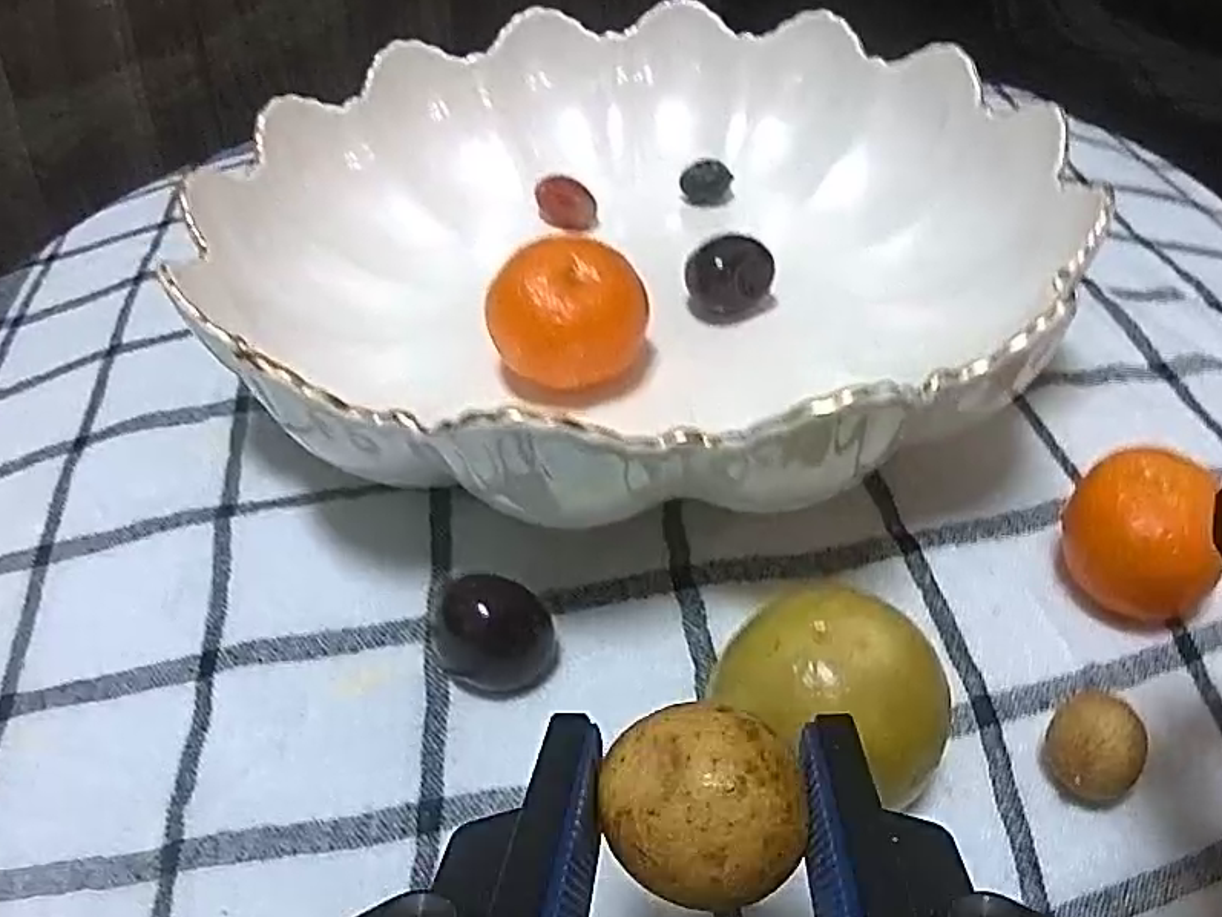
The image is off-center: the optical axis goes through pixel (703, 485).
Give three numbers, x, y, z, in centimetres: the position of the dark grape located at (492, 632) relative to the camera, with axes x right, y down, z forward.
(-4.5, 2.8, 20.0)
